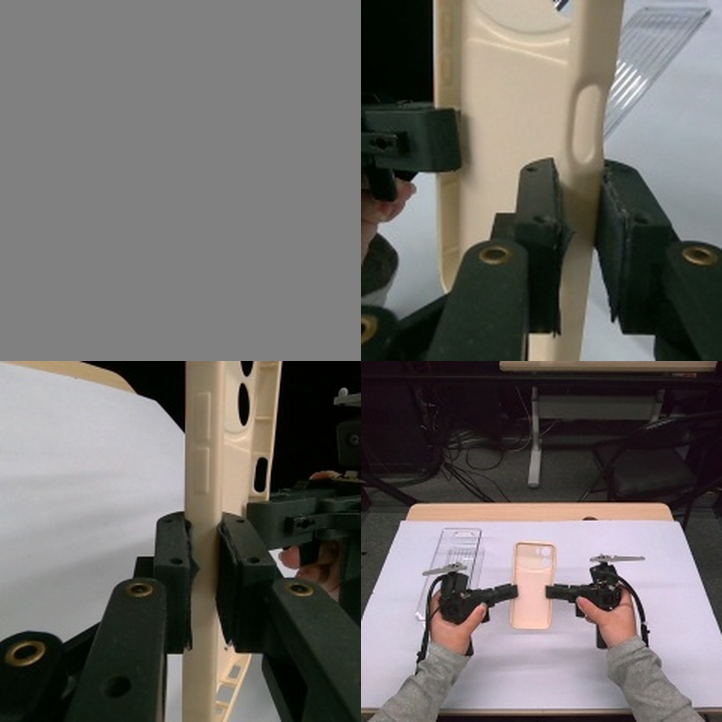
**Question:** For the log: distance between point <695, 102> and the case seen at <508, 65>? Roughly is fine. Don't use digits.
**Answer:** eight inches

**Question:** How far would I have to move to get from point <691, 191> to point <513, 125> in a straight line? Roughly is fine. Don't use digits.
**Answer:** six inches

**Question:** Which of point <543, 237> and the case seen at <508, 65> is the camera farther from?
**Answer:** the case seen at <508, 65>

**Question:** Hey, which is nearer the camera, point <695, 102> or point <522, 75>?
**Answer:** point <522, 75>

